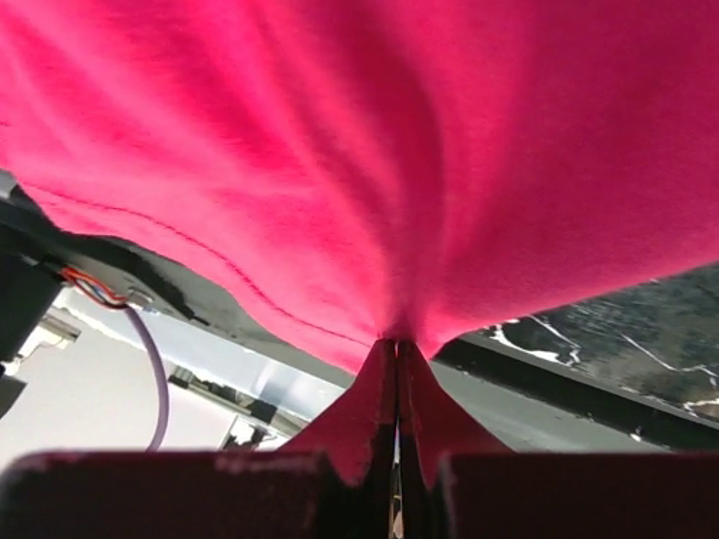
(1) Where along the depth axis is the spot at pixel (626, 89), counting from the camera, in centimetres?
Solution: ~6 centimetres.
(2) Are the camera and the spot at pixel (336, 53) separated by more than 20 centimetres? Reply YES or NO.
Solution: NO.
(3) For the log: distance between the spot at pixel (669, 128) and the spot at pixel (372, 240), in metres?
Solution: ~0.05 metres.
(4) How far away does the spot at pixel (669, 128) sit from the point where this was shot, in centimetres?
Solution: ~6 centimetres.
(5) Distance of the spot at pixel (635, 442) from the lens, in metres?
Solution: ~0.19 metres.
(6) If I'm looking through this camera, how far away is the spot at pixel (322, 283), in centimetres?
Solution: ~13 centimetres.
